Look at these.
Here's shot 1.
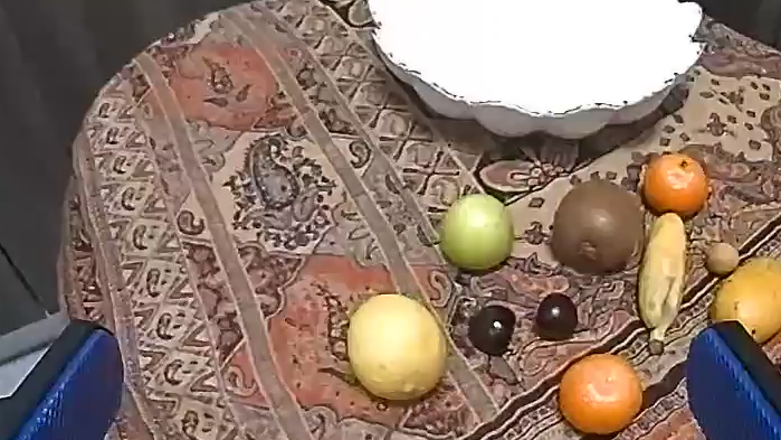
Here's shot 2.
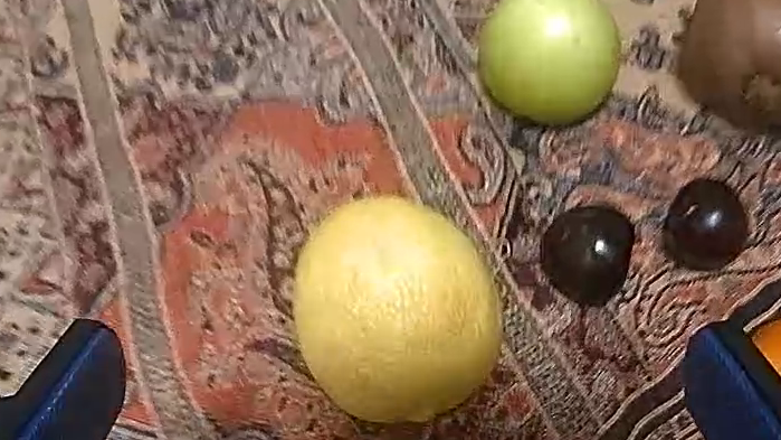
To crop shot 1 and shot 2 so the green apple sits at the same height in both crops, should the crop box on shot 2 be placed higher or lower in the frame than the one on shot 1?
Higher
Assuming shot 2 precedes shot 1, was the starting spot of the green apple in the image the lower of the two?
No
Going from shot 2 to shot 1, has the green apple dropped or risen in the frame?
Dropped
